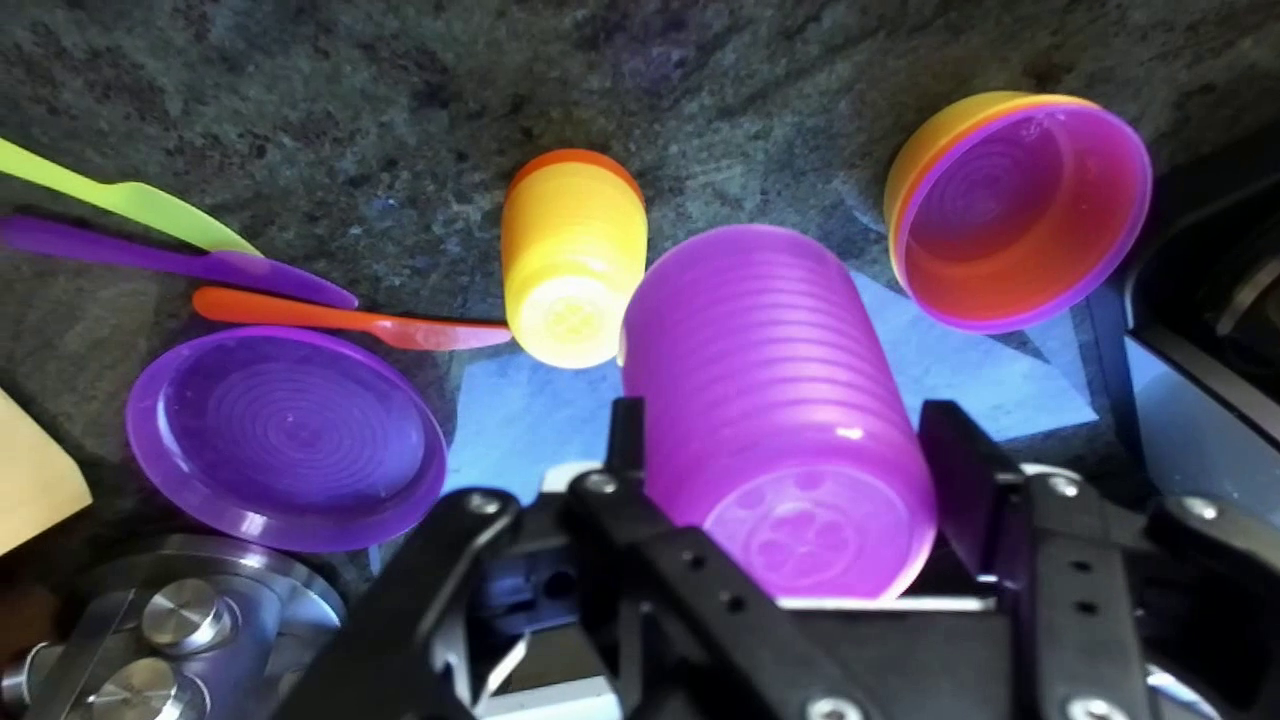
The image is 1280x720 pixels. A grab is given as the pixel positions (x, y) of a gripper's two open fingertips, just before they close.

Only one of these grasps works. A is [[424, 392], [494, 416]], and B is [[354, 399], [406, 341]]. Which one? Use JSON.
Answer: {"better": "B", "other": "finger_hits_object"}

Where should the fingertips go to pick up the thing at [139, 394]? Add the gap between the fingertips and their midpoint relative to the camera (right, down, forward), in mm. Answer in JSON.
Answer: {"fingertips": [[368, 474], [432, 498]], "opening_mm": 46, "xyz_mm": [-167, 84, 502]}

